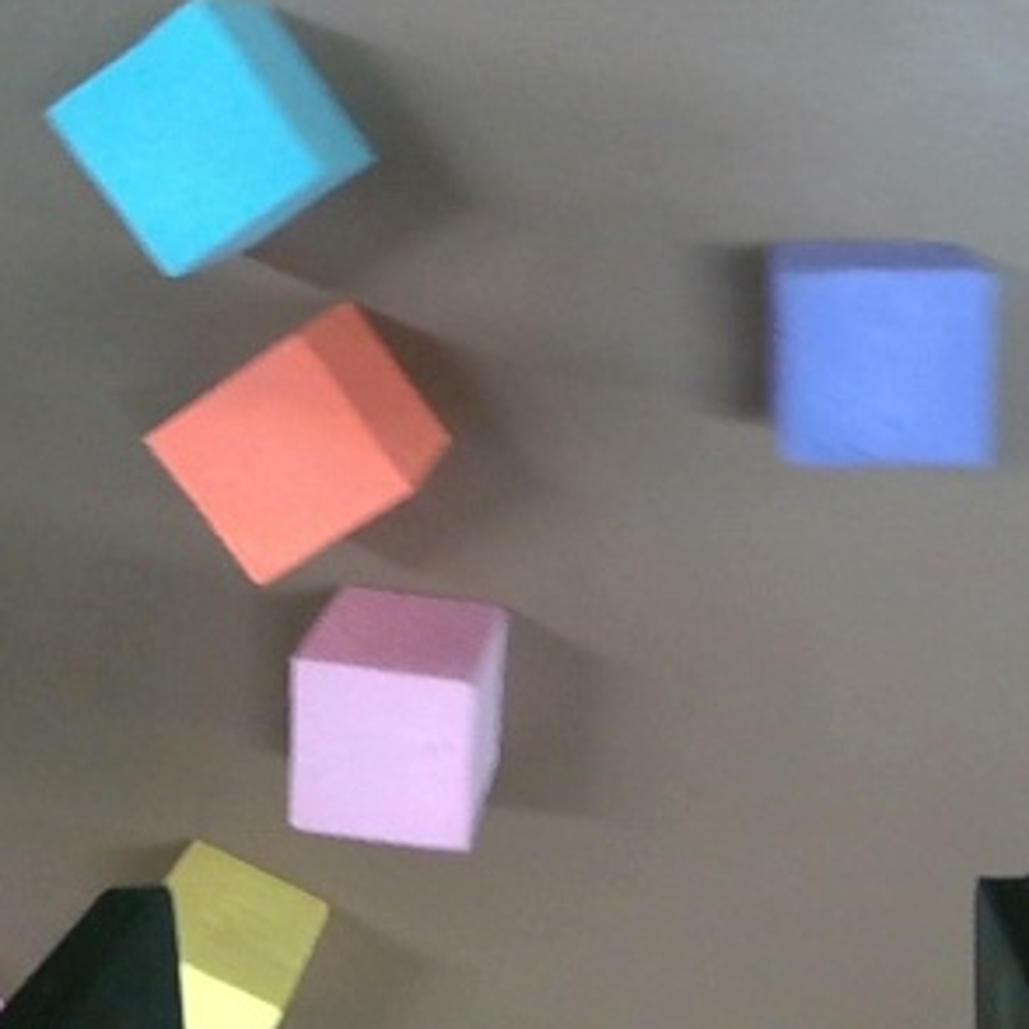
| required jaw opening for the light blue block @ (x=208, y=134) | 7 cm |
| the orange block @ (x=316, y=435) grasp width | 8 cm |
| the orange block @ (x=316, y=435) distance from lens | 41 cm |
| viewer distance to the small pink block @ (x=400, y=677) | 43 cm |
